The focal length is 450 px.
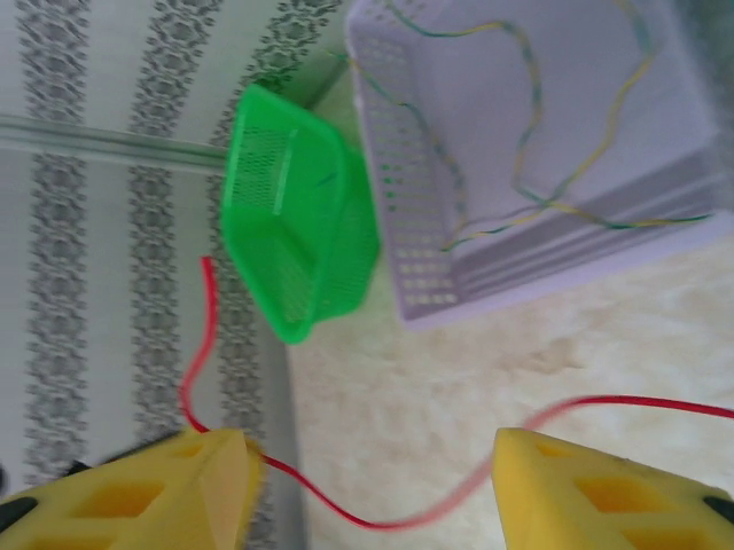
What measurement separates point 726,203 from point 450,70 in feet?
1.02

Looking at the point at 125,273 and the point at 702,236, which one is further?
the point at 125,273

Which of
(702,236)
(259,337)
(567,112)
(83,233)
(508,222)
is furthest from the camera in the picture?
(259,337)

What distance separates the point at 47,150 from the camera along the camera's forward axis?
0.72 meters

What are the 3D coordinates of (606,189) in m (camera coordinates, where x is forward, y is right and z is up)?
(0.321, 0.171, 0.065)

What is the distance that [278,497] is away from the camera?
769mm

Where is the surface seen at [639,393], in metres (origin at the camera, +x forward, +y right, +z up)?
(0.304, 0.185, -0.077)

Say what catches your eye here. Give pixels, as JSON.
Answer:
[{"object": "red cable", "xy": [379, 525]}]

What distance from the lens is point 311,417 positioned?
713 millimetres

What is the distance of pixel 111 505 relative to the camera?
0.235 feet

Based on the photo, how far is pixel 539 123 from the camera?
0.37 metres

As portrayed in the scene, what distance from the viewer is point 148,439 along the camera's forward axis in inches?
27.29

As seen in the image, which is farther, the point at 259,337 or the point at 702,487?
the point at 259,337

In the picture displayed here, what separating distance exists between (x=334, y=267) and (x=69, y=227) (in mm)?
491

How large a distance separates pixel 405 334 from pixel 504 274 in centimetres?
15.7

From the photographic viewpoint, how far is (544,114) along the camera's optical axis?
1.187 ft

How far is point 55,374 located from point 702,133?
79.3 cm

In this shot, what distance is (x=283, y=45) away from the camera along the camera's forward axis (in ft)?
2.04
